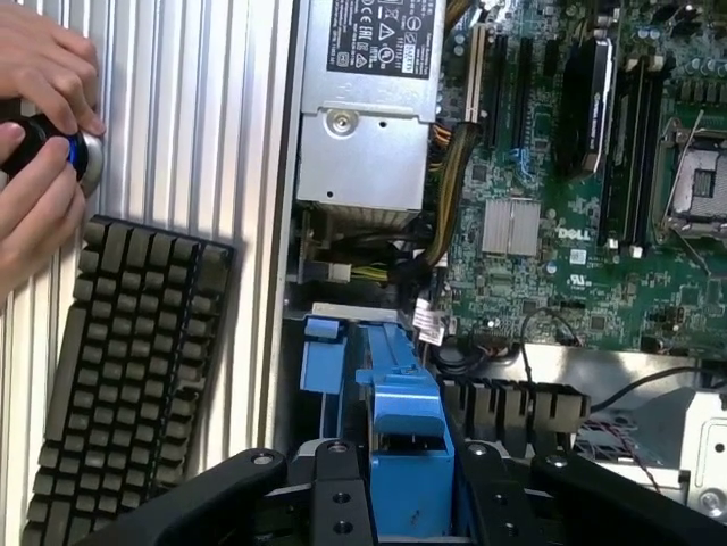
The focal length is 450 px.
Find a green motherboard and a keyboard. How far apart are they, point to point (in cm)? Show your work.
Green motherboard: pixel (654, 302), depth ≈ 37.0 cm
Keyboard: pixel (140, 336), depth ≈ 36.9 cm
Gap across the image ≈ 43.0 cm
Depth gap = 37.0 − 36.9 = 0.1 cm
Straight-line distance = √(gap across the image² + depth gap²) = √(43.0² + 0.1²) = 43.0 cm
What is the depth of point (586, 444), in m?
0.323
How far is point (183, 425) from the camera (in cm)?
36.5
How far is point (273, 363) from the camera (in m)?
0.221
